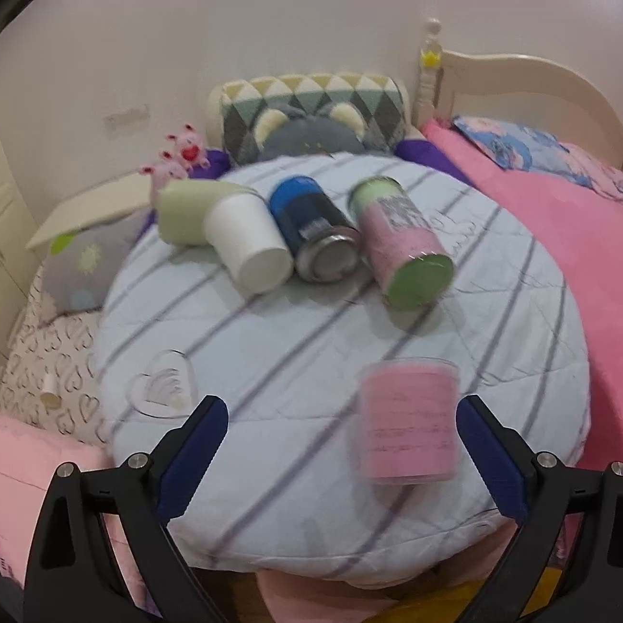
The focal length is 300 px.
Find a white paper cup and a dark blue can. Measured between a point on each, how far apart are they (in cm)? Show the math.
White paper cup: pixel (238, 225), depth ≈ 24.1 cm
Dark blue can: pixel (323, 243), depth ≈ 23.7 cm
Offset across the image ≈ 7.8 cm
Depth offset = 24.1 − 23.7 = 0.4 cm
Total distance = √(offset across the image² + depth offset²) = √(7.8² + 0.4²) = 7.8 cm
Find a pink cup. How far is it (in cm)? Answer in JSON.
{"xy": [409, 398], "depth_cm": 14.9}
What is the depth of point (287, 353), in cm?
22.7
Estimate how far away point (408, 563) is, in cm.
13.8
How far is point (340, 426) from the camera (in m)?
0.192
